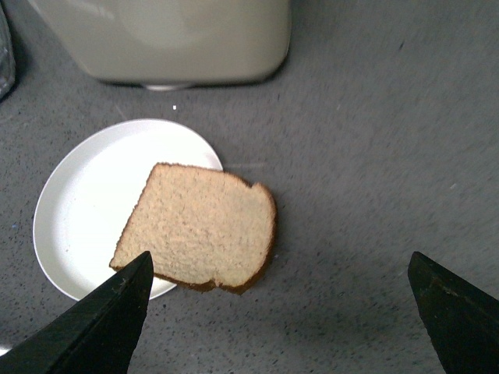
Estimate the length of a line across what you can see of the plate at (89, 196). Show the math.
Physical size ≈ 18.1 cm
Opposite edges: (40, 263), (182, 125)
Apparent size = √((182 − 40)² + (263 − 125)²) = 198 px
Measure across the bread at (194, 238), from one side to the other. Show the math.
Physical size ≈ 10.2 cm
Opposite edges: (183, 285), (212, 170)
Apparent size = √((212 − 183)² + (285 − 170)²) = 119 px
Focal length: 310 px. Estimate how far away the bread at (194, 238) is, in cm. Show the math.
Distance from the camera = focal length × physical size / apparent size = 310 × 10.2 / 119 = 26.6 cm
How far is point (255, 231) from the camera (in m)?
0.247
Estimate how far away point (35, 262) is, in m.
0.293
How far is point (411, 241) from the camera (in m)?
0.267
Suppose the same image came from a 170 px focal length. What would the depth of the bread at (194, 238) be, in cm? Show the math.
Distance from the camera = focal length × physical size / apparent size = 170 × 10.2 / 119 = 14.6 cm
